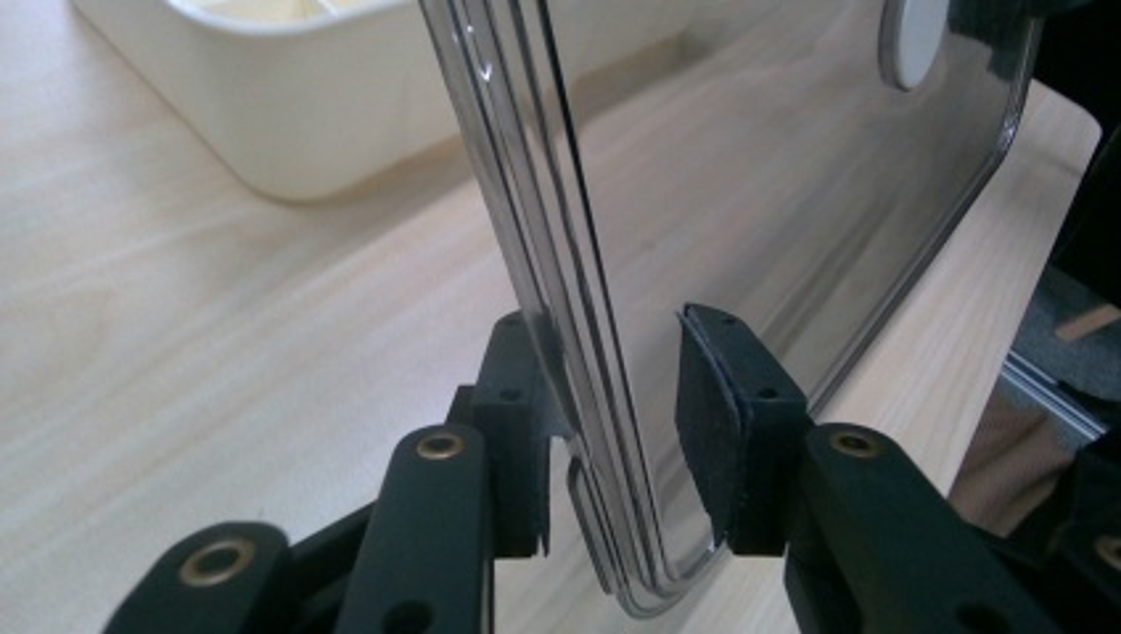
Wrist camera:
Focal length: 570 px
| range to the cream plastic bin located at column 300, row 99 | 17.8 cm |
